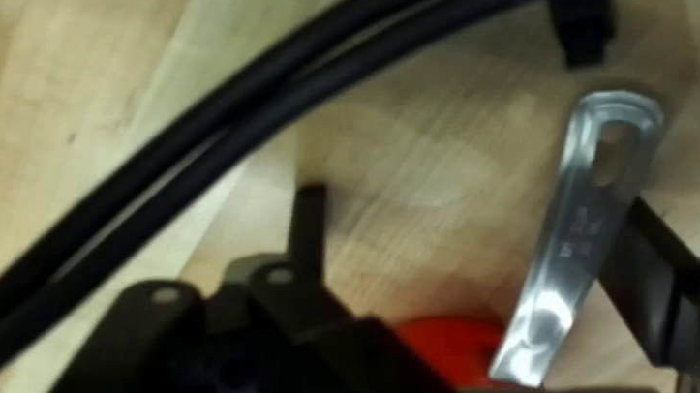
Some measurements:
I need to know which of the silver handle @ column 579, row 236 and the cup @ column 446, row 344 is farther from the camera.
The cup
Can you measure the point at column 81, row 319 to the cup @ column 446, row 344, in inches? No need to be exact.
About 4 inches
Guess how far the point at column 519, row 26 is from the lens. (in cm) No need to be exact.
About 13 centimeters
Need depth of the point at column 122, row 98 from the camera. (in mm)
About 143 millimeters
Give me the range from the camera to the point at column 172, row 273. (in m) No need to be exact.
About 0.18 meters
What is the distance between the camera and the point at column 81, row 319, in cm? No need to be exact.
About 19 centimeters
